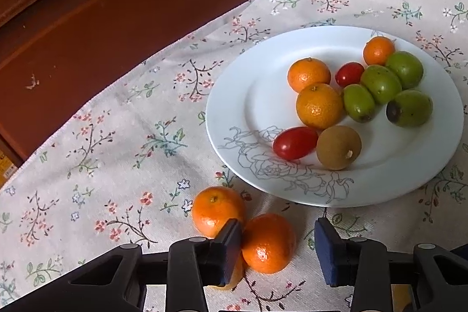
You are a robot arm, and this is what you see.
grip width for the brown kiwi at column 339, row 143: 29 mm
real distance the brown kiwi at column 339, row 143 to the white plate at column 250, row 101: 95 mm
the white plate at column 250, row 101 distance from lens: 256 mm
